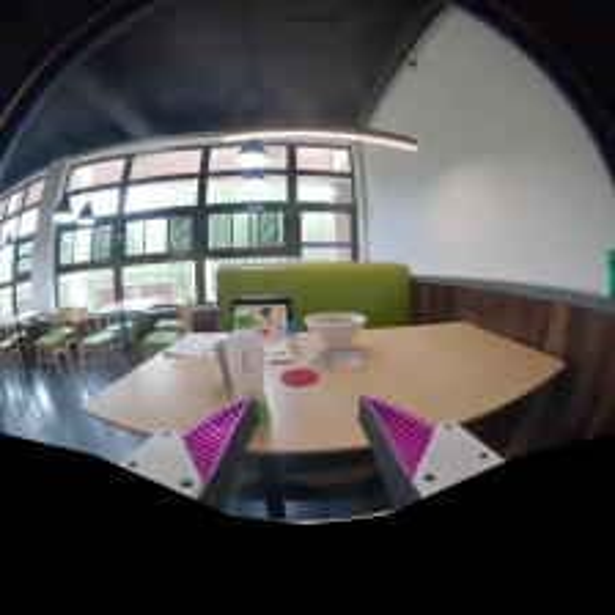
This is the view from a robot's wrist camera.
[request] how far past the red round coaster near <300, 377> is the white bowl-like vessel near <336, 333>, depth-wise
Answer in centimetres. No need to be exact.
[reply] 14 cm
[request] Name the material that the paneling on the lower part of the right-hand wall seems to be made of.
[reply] Dark brown wood
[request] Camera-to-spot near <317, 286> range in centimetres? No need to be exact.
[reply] 151 cm
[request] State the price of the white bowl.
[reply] The photo doesn't show what the bowl costs, so I can't tell.
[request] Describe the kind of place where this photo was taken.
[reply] A restaurant or café dining area
